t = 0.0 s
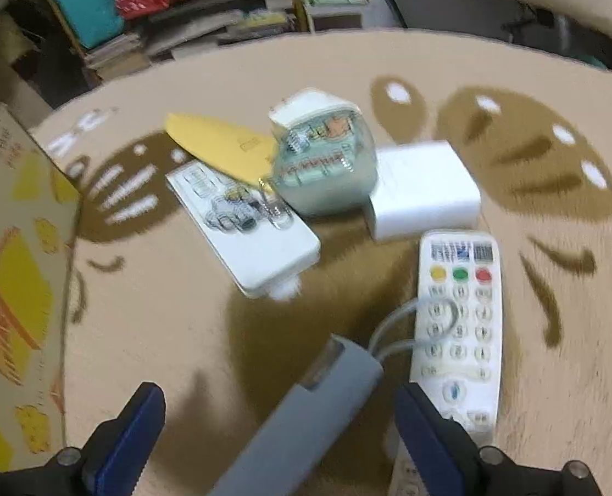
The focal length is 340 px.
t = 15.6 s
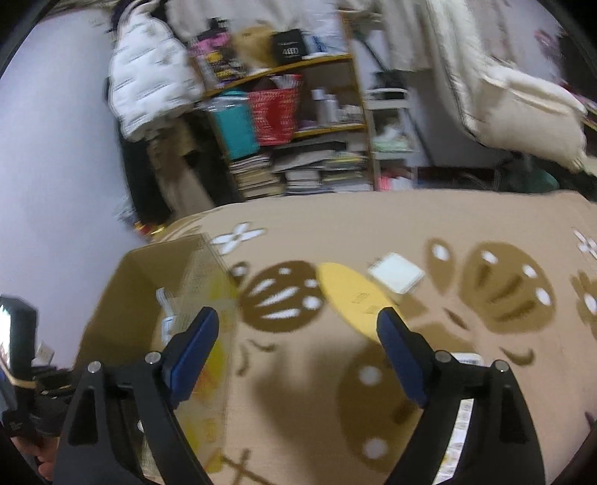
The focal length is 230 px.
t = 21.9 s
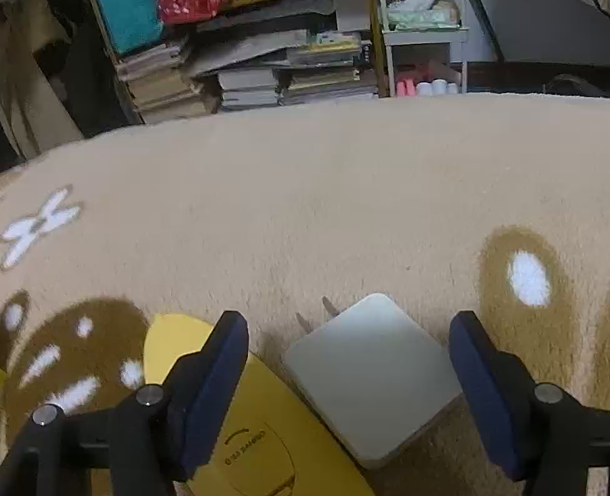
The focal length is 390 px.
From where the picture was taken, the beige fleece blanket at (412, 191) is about 8.1 inches away.
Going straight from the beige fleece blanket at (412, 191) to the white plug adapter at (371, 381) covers 4.8 inches.
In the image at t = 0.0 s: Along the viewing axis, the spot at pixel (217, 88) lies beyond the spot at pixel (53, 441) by 6.9 inches.
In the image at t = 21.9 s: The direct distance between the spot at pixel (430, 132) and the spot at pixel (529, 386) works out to 8.2 inches.
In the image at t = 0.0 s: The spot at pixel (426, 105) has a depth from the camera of 9.8 inches.
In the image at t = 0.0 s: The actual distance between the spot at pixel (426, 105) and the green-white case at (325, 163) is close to 5.8 inches.
